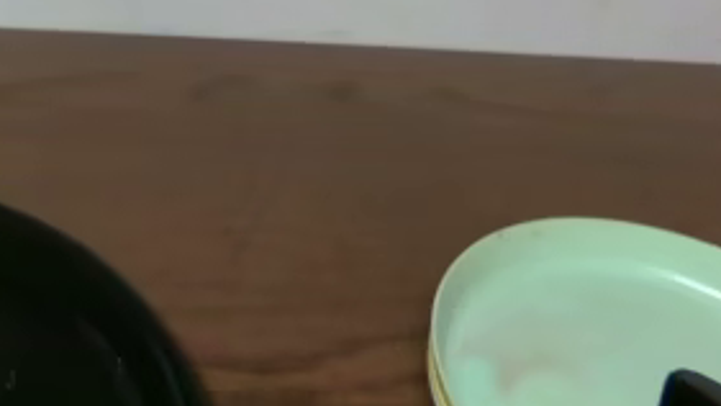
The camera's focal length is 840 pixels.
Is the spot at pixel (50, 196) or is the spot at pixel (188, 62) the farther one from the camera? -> The spot at pixel (188, 62)
